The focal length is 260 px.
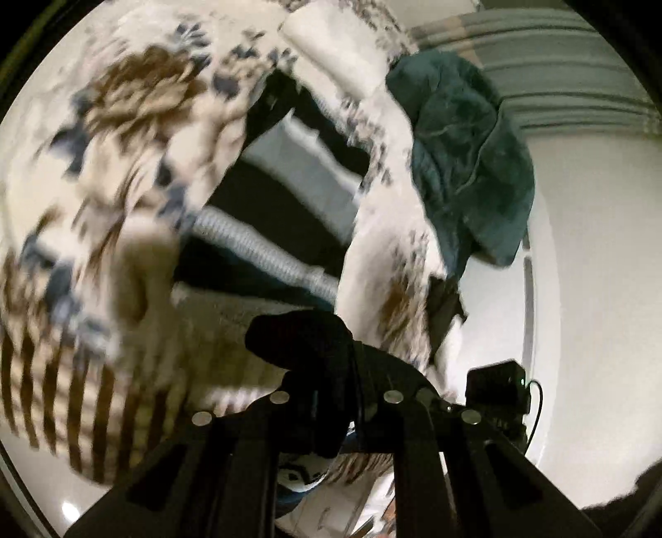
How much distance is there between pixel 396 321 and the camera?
54.4 cm

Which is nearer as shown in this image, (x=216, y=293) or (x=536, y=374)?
(x=216, y=293)

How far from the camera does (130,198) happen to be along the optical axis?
162 millimetres

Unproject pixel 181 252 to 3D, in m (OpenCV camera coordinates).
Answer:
(-0.150, -0.027, 0.209)

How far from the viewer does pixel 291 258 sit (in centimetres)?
29.9

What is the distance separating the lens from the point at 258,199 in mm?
260

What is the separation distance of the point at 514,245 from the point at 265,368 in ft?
3.331

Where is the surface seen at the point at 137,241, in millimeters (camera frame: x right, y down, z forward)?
(-180, -36, 176)

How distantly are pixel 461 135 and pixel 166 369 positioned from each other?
1.033m

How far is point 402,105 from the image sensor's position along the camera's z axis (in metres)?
0.625

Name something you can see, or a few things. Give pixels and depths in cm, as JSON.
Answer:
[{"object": "dark teal cloth", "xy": [463, 157], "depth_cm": 77.0}, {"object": "small knit garment", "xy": [265, 215], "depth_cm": 26.8}]

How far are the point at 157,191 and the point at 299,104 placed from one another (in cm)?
24.4

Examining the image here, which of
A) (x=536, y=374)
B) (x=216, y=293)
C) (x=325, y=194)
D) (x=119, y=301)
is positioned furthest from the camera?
(x=536, y=374)

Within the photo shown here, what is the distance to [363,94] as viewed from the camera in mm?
435

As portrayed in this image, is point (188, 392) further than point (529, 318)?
No

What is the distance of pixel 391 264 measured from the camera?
528mm

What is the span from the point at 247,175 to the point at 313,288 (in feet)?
0.534

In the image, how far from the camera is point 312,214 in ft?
1.068
